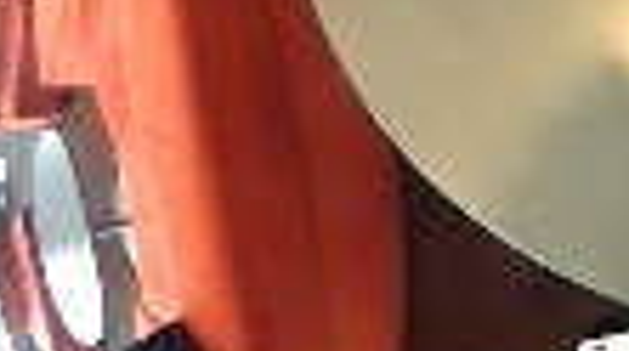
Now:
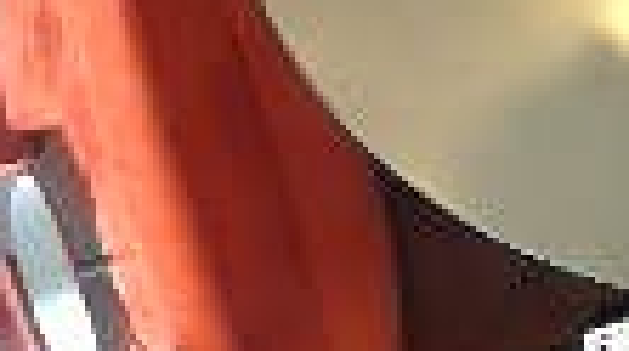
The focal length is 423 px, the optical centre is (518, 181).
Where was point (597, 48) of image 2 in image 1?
[621, 74]
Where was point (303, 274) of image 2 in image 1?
[314, 258]
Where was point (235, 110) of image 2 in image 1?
[266, 93]
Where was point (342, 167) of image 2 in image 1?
[364, 158]
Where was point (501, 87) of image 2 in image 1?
[527, 102]
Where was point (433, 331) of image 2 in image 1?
[434, 328]
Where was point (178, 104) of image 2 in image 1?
[212, 81]
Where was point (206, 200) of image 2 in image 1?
[230, 177]
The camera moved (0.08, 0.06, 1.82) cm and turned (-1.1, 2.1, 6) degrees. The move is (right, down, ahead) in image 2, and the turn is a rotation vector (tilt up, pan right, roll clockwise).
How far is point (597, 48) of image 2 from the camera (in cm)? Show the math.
Match in image 1: (621, 74)
Lens distortion: small
Without the rotation = (621, 74) rotated by (1.1, -2.1, -6) degrees = (593, 57)
Shift in y = 57 - 48 = 9 px, too small to triangulate
Depth by eye: about 27.0 cm
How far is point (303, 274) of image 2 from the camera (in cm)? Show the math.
Match in image 1: (314, 258)
Lens distortion: too large to triangulate
Depth by eye: about 77.3 cm
